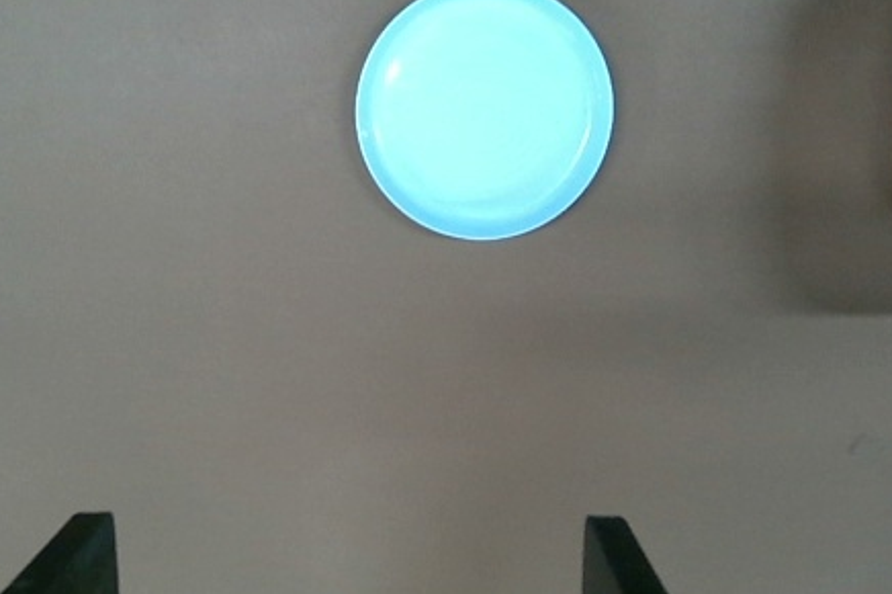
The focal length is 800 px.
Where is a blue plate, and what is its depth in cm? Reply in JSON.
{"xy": [485, 99], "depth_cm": 58.2}
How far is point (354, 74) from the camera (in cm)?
59.0
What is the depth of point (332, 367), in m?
0.635
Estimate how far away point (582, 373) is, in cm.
62.6
